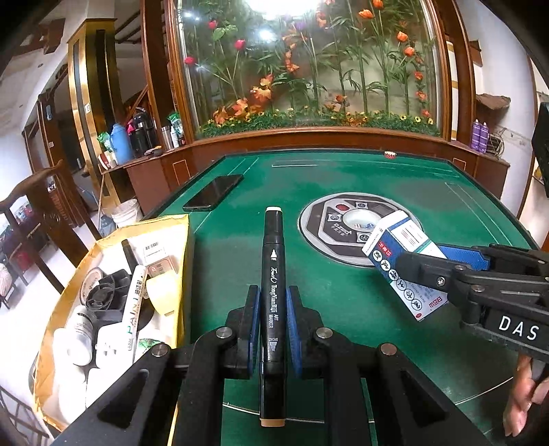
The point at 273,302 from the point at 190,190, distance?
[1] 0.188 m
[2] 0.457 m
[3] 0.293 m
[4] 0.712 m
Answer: [2]
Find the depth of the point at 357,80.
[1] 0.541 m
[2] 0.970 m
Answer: [2]
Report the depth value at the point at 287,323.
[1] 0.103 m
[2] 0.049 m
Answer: [1]
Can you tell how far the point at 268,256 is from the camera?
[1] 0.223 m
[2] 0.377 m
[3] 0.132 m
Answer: [3]
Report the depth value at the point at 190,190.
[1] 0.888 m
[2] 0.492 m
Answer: [2]
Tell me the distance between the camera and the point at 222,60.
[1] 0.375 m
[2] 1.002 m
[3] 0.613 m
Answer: [2]
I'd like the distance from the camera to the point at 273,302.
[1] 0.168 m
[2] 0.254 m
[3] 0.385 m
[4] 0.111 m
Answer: [4]
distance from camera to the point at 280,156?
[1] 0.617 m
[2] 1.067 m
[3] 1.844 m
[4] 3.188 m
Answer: [1]
